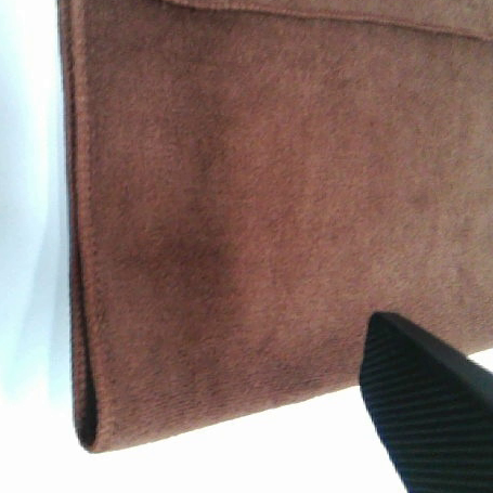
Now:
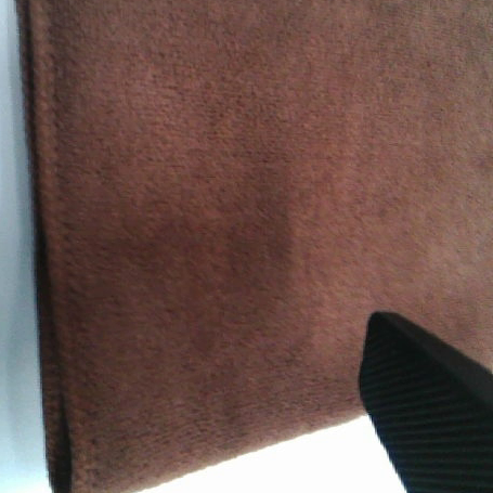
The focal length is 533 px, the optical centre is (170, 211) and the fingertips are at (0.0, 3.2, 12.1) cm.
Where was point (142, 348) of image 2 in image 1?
[147, 337]
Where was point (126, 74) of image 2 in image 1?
[140, 134]
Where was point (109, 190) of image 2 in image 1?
[126, 218]
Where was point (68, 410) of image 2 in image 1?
[95, 378]
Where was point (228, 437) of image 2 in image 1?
[211, 406]
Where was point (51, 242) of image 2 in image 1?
[84, 256]
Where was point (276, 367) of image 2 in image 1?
[249, 355]
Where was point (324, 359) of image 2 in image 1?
[286, 350]
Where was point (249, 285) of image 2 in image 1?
[229, 292]
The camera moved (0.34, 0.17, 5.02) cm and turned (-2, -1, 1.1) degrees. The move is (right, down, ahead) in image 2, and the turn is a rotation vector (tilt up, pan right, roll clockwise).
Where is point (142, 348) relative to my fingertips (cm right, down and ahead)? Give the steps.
Same point in image 1: (147, 337)
Lens distortion: small
Without the rotation = (147, 337) rotated by (2, 1, -1.1) degrees = (159, 318)
Shift in y = 318 - 348 = -30 px
Pixels from centre = 318 - 211 = 107 px
Depth = (focal length * move down - pixels from centre * move ahead) / shift = (533 * 0.17 - 107 * 5.02) / (-30) = (90.61 - 537.14) / (-30) = -446.53 / (-30) = 14.9 cm
Right of the camera = (x - centre x) * depth / focal length = (142 - 170) * 14.9 / 533 = -0.8 cm
Down from the camera = (y - centre y) * depth / focal length = (348 - 211) * 14.9 / 533 = 3.8 cm
From the fingertips = (right, down, depth) - fingertips = (-0.8, 3.8, 14.9) - (0.0, 3.2, 12.1) = (-0.8, 0.6, 2.8) cm
Between the fingers? no
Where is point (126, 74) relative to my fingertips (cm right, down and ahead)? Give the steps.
Same point in image 1: (140, 134)
Lens distortion: small
Without the rotation = (140, 134) rotated by (2, 1, -1.1) degrees = (148, 115)
Shift in y = 115 - 74 = 41 px
Pixels from centre = 115 - 211 = -96 px
Depth = (focal length * move down - pixels from centre * move ahead) / shift = (533 * 0.17 - (-96) * 5.02) / 41 = (90.61 - (-481.92)) / 41 = 572.53 / 41 = 14.0 cm
Right of the camera = (x - centre x) * depth / focal length = (126 - 170) * 14.0 / 533 = -1.2 cm
Down from the camera = (y - centre y) * depth / focal length = (74 - 211) * 14.0 / 533 = -3.6 cm
From the fingertips = (right, down, depth) - fingertips = (-1.2, -3.6, 14.0) - (0.0, 3.2, 12.1) = (-1.2, -6.8, 1.9) cm
Between the fingers? no
